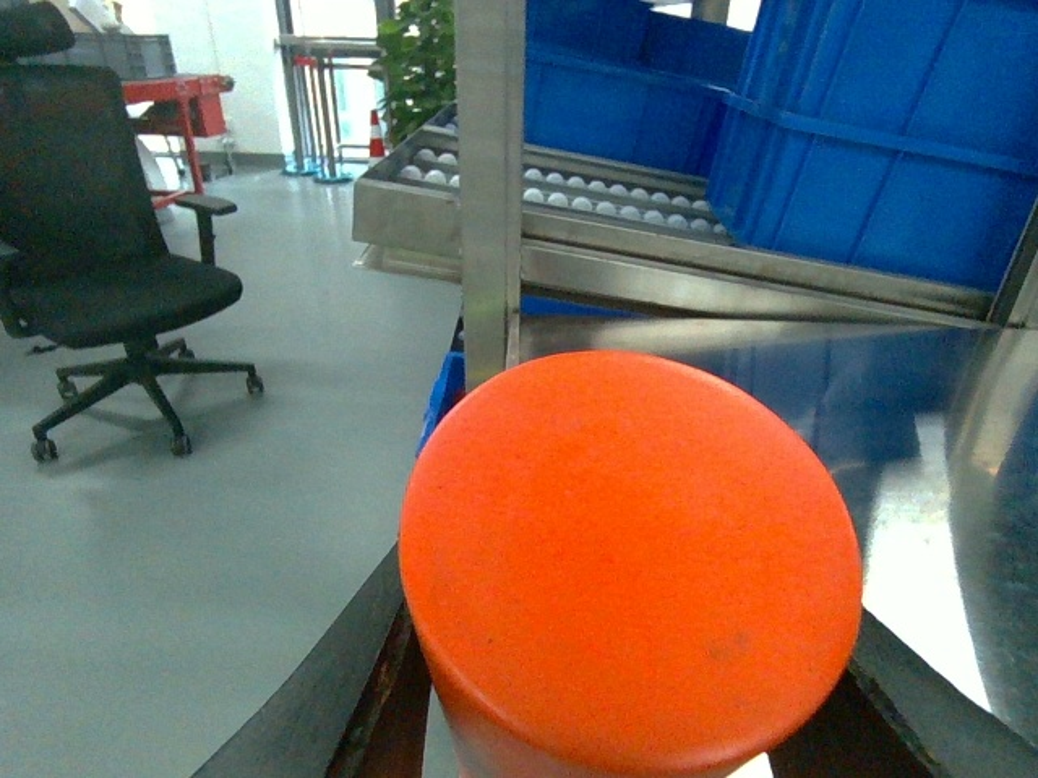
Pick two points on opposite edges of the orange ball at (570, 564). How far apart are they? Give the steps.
True span ≈ 4.6 cm
Opposite edges: (401, 564), (860, 564)
Apparent span = 860 − 401 = 459 px
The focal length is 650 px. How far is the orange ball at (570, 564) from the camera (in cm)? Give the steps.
Depth = focal length × true span / apparent span = 650 × 4.6 / 459 = 6.5 cm
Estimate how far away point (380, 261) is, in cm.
79.4
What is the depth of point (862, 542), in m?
0.42
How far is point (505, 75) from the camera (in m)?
0.62
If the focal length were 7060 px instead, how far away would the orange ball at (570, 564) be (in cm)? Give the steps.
Depth = focal length × true span / apparent span = 7060 × 4.6 / 459 = 70.8 cm
